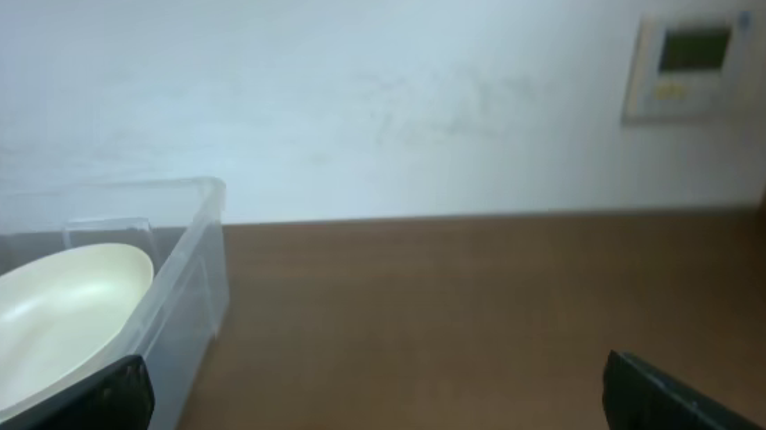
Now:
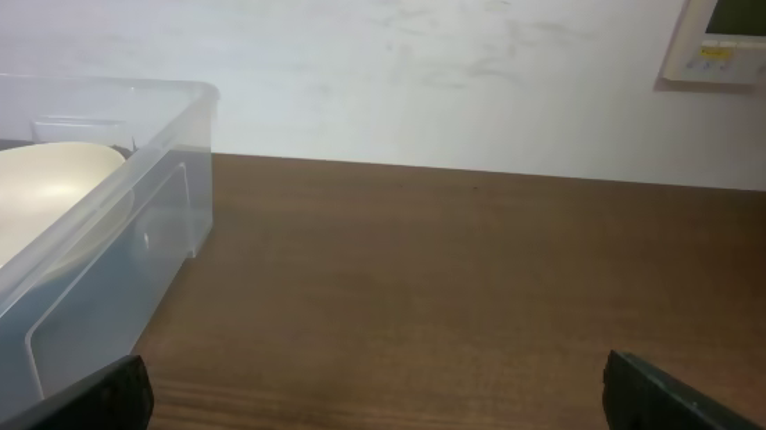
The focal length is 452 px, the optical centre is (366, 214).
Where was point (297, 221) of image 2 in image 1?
[306, 287]
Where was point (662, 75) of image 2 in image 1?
[625, 114]
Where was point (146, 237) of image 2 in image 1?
[177, 331]
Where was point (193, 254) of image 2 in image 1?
[216, 333]
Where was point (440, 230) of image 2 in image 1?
[437, 282]
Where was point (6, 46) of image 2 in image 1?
[28, 151]
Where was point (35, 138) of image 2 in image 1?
[66, 241]
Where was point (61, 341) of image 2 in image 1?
out of view
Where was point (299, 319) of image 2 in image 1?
[316, 386]
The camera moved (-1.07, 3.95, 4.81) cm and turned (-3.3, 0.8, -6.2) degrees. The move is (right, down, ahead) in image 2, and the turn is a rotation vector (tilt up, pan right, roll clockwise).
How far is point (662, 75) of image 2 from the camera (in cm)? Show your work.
Same point in image 1: (625, 114)
Lens distortion: small
Without the rotation = (625, 114) rotated by (3.3, -0.8, 6.2) degrees = (631, 116)
Shift in y = 116 − 75 = 41 px
Pixels from centre = 116 − 214 = -98 px
Depth = (focal length × move down − pixels from centre × move ahead) ÷ shift = (452 × 3.95 − (-98) × 4.81) ÷ 41 = (1785.4 − (-471.38)) ÷ 41 = 2256.78 ÷ 41 = 55.0 cm
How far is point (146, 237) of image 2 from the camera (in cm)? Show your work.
Same point in image 1: (177, 331)
Lens distortion: small
Without the rotation = (177, 331) rotated by (3.3, -0.8, 6.2) degrees = (162, 283)
Shift in y = 283 − 237 = 46 px
Pixels from centre = 283 − 214 = 69 px
Depth = (focal length × move down − pixels from centre × move ahead) ÷ shift = (452 × 3.95 − 69 × 4.81) ÷ 46 = (1785.4 − 331.89) ÷ 46 = 1453.51 ÷ 46 = 31.6 cm
